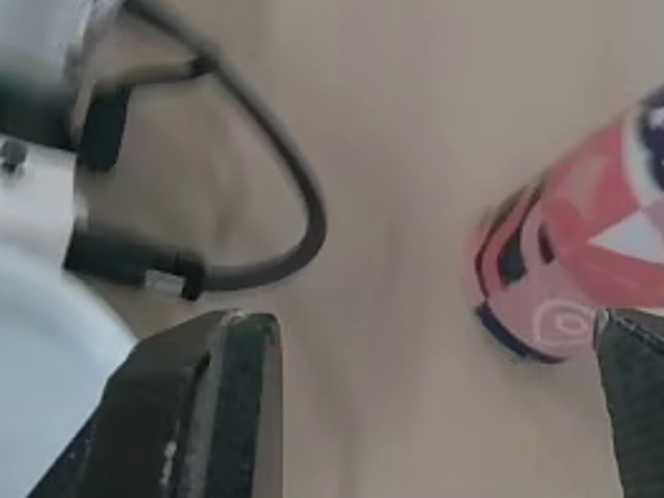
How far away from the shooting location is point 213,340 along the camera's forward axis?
8.1 cm

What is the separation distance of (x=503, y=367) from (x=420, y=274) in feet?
0.15

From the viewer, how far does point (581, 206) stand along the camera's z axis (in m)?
0.31

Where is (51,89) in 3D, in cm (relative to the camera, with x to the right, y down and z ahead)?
(-6.9, -3.9, 24.5)

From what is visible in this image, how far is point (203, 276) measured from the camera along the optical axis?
25.7 cm

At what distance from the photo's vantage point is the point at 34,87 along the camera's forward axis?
242mm

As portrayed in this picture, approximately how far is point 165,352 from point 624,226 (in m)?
0.24

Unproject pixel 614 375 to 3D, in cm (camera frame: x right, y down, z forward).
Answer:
(2.8, 1.3, 9.9)

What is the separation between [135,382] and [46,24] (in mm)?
192

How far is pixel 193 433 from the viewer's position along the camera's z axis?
0.230 feet

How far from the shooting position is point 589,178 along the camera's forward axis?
1.028ft

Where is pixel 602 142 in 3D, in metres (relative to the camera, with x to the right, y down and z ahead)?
(0.086, -0.034, 0.313)

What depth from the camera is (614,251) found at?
30.8cm

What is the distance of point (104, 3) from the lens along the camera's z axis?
0.26 metres

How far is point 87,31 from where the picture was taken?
0.26 m
